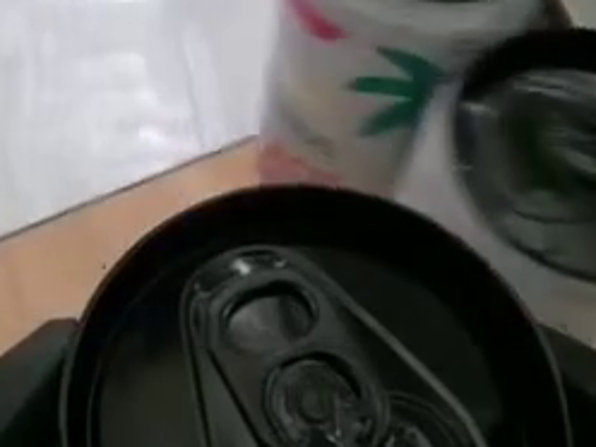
> Using depth, how far is the point at (402, 102) from the point at (378, 419)?
about 11.4cm
> What's the depth of the point at (532, 306) in this frame?
about 14.2cm
> Calculate the distance from the point at (219, 241) to the point at (532, 306).
about 7.0cm
